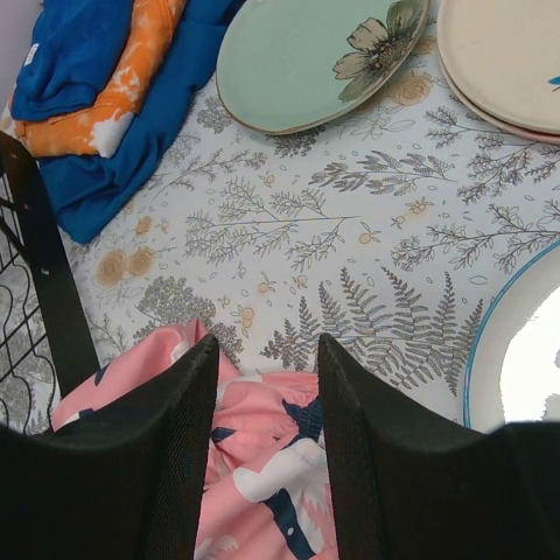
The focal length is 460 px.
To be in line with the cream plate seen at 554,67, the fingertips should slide 17.7 cm to the right.
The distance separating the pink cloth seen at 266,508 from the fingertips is 14.1 cm.
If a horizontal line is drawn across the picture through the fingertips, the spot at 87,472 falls below it.
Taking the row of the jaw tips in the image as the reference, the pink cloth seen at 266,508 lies below it.
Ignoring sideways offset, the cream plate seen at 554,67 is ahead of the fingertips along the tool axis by 20.4 cm.
